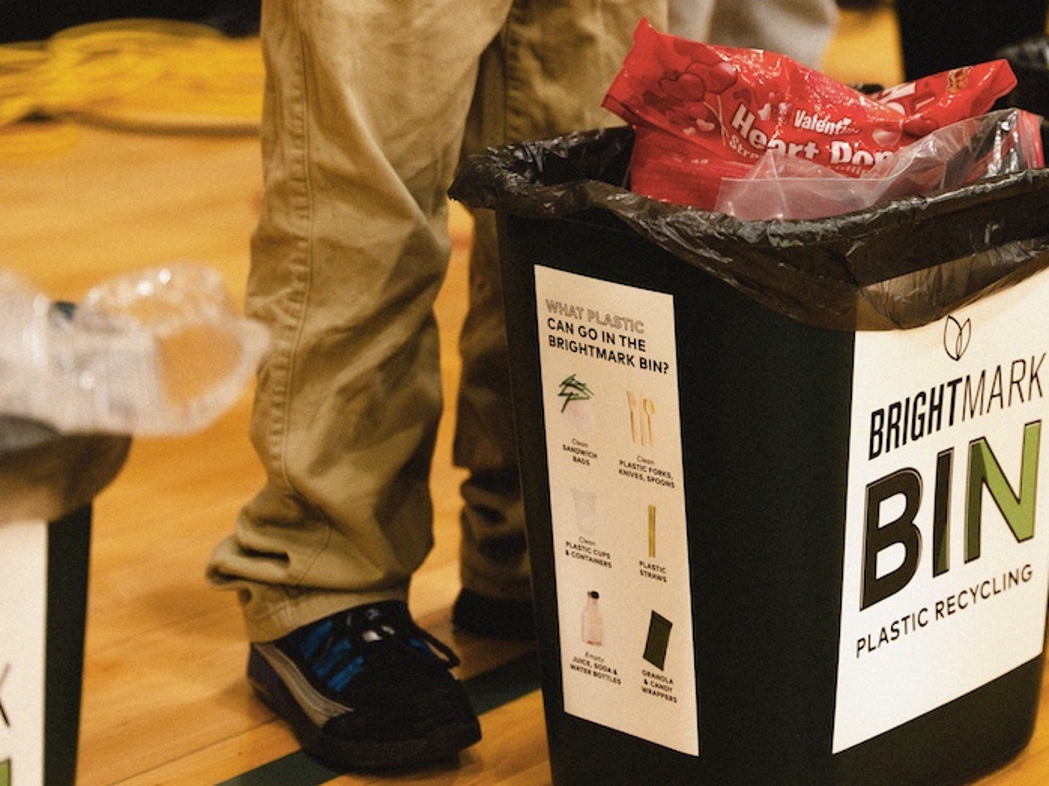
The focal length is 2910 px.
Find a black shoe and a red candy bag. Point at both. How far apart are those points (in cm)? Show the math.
Black shoe: pixel (367, 689), depth ≈ 186.0 cm
Red candy bag: pixel (768, 111), depth ≈ 176.8 cm
Difference in the image plane ≈ 44.9 cm
Depth difference = 186.0 - 176.8 = 9.2 cm
Total distance = √(difference in the image plane² + depth difference²) = √(44.9² + 9.2²) = 45.8 cm
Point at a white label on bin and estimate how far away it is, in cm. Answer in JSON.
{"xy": [949, 504], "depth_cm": 176.7}
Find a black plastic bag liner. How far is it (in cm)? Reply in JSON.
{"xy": [846, 247], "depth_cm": 164.2}
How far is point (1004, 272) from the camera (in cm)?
174.0
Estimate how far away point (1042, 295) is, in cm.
179.2
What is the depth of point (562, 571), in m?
1.76
